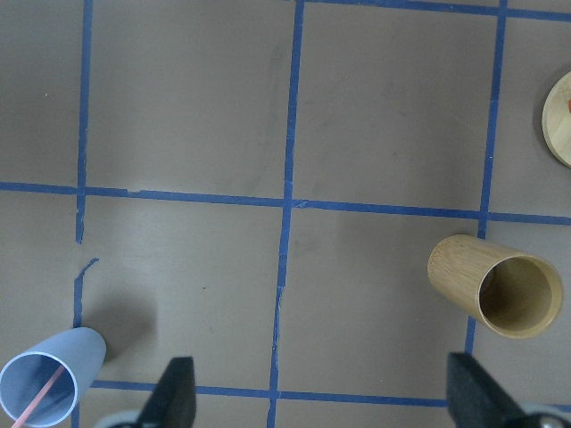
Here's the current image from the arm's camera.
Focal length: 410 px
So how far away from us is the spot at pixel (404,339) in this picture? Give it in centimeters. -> Approximately 51.4 cm.
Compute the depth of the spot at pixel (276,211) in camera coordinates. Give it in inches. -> Approximately 19.7 in.
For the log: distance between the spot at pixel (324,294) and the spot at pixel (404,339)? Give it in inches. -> Approximately 4.5 in.
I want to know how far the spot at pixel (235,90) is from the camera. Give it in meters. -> Approximately 0.487 m.
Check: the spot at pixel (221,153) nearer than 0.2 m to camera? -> No.
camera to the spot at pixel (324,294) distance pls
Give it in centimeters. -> Approximately 50.8 cm.
